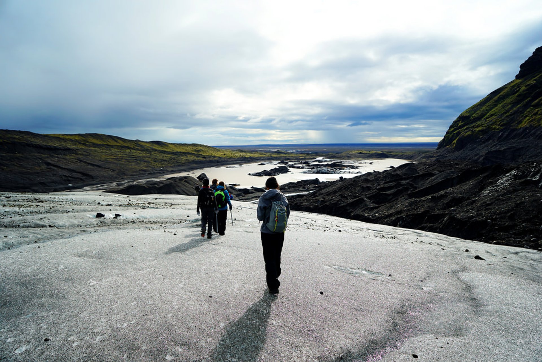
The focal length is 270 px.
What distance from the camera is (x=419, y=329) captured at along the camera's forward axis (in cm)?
514

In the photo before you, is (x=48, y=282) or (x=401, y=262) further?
(x=401, y=262)

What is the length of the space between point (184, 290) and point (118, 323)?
149 centimetres

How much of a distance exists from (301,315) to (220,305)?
1682 millimetres

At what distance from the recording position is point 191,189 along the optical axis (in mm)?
39250

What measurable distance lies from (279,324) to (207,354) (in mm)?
1419

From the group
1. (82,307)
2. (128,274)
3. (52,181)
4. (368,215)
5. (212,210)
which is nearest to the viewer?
(82,307)

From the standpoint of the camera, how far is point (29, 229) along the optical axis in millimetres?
11352

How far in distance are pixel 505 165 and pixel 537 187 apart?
6.61 metres

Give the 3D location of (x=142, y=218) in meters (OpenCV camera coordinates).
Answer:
(-7.86, 2.29, 16.66)

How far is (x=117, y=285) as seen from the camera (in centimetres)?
634

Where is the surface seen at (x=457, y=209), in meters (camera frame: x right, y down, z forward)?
(12.10, 1.87, 17.58)

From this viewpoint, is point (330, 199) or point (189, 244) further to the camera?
point (330, 199)

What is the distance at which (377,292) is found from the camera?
646cm

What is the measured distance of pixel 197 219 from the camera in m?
16.3

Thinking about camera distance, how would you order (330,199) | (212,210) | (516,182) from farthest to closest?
(330,199), (516,182), (212,210)

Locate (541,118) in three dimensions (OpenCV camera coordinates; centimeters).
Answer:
(6874, -1579, 6900)

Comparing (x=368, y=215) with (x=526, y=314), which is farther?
(x=368, y=215)

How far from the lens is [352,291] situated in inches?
255

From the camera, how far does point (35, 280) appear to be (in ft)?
20.8

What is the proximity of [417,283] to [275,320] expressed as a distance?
13.8ft

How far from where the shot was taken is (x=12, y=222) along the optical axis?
12328 millimetres

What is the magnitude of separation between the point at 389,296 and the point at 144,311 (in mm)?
5347
